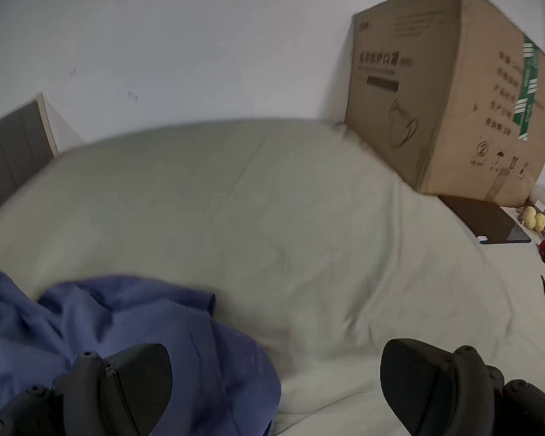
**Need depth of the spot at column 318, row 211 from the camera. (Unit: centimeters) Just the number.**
36

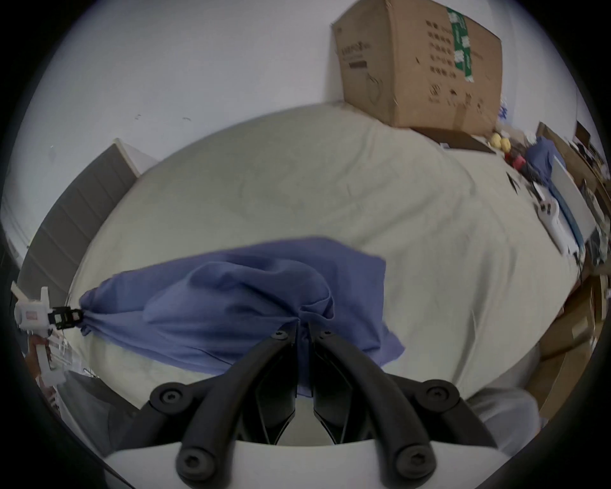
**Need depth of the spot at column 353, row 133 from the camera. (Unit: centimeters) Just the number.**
42

